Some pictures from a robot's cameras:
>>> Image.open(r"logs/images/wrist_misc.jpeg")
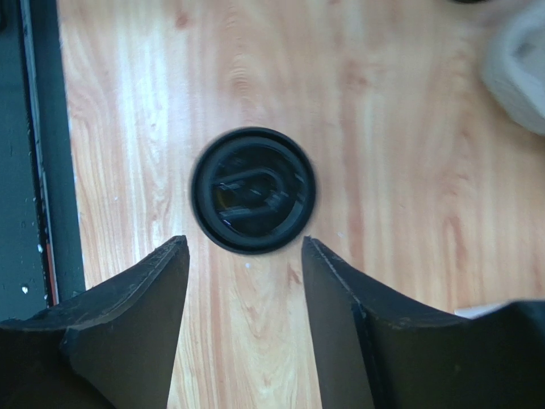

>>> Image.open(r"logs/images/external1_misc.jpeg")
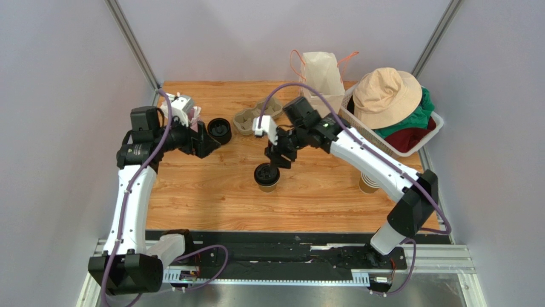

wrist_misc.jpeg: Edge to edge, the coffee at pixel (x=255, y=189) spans 8.5 cm.
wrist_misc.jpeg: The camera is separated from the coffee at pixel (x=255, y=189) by 24.0 cm.
